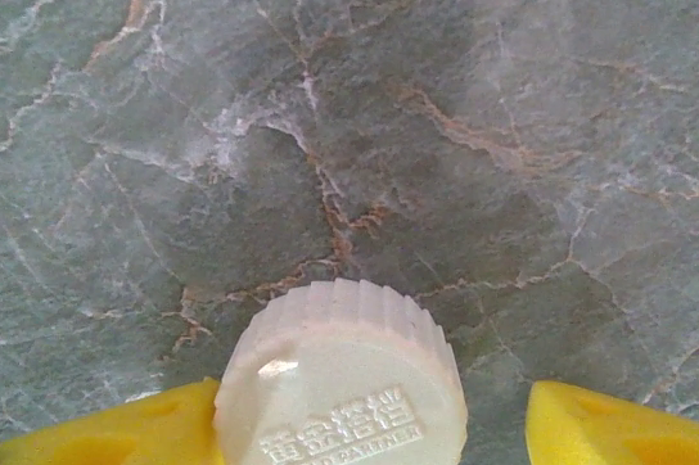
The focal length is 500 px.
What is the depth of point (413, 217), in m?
0.085
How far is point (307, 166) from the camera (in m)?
0.082
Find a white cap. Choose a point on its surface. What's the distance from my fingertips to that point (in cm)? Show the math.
Where the fingertips would meet: at (379, 405), depth ~ 9.3 cm
White cap: at (342, 410), depth ~ 7.9 cm
Ahead = object depth - fingertip depth = 7.9 - 9.3 = -1.4 cm
Right of the fingertips ~ -0.6 cm
Down from the fingertips ~ -0.5 cm
Distance = sqrt(ahead**2 + right**2 + down**2) = sqrt((-1.4)**2 + (-0.6)**2 + (-0.5)**2) = 1.6 cm
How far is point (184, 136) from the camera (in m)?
0.080
